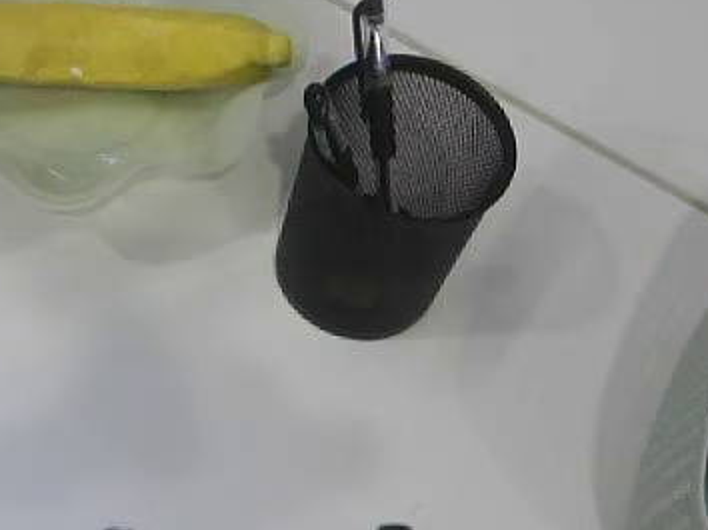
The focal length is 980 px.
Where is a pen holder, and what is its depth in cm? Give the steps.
Location: (365, 263)
Endpoints: (349, 337), (440, 63)
Span in the image = sqrt((440 - 349)^2 + (337 - 63)^2) = 289 px
True span ≈ 12.4 cm
Depth = focal length * true span / span in the image = 980 * 12.4 / 289 = 42.0 cm
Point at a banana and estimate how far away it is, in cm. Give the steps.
Location: (19, 43)
Endpoints: (72, 84), (75, 2)
Span in the image = sqrt((75 - 72)^2 + (84 - 2)^2) = 82 px
True span ≈ 3.8 cm
Depth = focal length * true span / span in the image = 980 * 3.8 / 82 = 45.4 cm
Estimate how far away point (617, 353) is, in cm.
46.6
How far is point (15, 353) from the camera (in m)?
0.431
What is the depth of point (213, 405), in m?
0.431
